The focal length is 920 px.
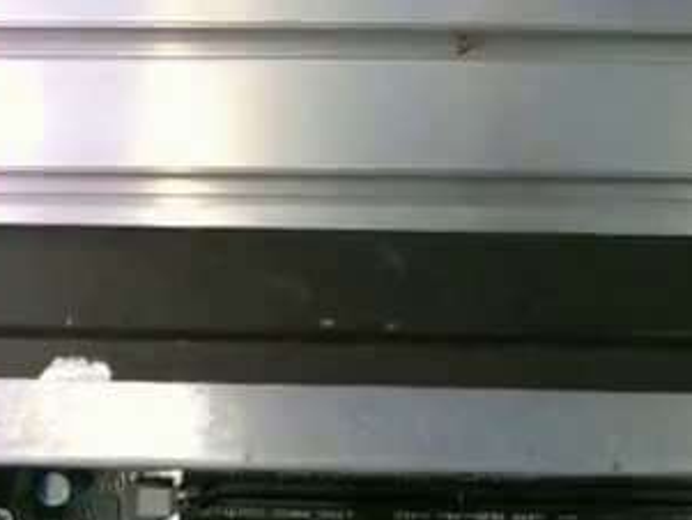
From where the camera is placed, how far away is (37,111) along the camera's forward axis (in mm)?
259

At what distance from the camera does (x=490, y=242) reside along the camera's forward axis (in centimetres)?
6.9

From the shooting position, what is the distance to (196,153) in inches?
10.10

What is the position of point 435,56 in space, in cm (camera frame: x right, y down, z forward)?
(2.5, -5.6, 25.5)

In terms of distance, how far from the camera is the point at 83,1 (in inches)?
10.22

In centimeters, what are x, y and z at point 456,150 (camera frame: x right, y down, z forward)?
(3.1, -3.0, 25.3)

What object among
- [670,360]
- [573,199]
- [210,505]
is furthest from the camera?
[573,199]

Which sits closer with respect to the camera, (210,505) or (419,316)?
(419,316)

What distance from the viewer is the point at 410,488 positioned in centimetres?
21.3

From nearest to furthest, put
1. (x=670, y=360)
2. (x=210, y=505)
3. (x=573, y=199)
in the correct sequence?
(x=670, y=360), (x=210, y=505), (x=573, y=199)

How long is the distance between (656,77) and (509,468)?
0.207m

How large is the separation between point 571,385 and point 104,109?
0.214 metres

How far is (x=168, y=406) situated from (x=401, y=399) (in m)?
0.018

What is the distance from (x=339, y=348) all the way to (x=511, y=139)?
0.192 m

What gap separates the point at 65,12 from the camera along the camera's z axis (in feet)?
0.853

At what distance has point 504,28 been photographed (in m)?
0.253

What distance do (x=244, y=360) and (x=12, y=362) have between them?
18 millimetres

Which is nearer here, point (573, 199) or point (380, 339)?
point (380, 339)

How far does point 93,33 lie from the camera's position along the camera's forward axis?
0.260m

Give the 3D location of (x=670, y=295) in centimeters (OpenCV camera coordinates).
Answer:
(2.5, 0.3, 6.8)

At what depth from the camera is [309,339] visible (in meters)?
0.070

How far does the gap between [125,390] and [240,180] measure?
7.39 inches

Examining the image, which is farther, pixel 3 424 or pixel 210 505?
pixel 210 505
